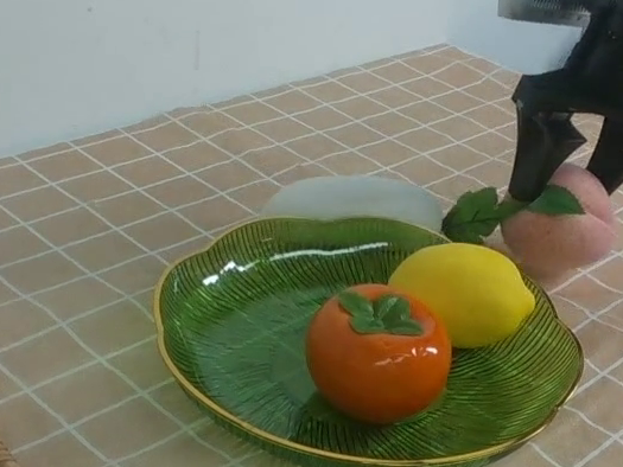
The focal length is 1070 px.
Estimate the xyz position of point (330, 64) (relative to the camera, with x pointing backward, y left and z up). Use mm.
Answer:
(-1065, -19, 166)

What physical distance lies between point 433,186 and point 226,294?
0.281m

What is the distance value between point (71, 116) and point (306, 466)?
17.09 inches

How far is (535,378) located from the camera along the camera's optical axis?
2.024 feet

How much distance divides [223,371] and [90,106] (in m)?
0.343

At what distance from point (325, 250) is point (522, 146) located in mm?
146

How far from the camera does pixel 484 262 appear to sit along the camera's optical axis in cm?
63.5

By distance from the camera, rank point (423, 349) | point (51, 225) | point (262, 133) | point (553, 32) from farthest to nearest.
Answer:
point (553, 32) → point (262, 133) → point (51, 225) → point (423, 349)

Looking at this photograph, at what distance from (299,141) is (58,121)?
0.205 metres

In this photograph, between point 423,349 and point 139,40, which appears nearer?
point 423,349

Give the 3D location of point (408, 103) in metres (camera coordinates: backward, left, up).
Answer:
(-1.042, -0.094, 0.125)

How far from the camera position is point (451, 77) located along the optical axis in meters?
1.112

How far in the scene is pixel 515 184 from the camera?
72.0 cm

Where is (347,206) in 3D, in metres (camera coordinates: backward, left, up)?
(-0.769, -0.026, 0.019)

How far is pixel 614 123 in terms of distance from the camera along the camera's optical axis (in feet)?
2.328

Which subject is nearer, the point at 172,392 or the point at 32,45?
the point at 172,392

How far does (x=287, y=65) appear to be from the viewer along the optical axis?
1.024 meters

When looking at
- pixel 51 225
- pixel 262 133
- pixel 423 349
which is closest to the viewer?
pixel 423 349

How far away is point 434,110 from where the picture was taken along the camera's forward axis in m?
1.031

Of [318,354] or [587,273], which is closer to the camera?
[318,354]

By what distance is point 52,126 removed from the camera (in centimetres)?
86.9

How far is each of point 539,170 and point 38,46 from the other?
39.0cm

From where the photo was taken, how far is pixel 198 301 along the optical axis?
2.136 ft
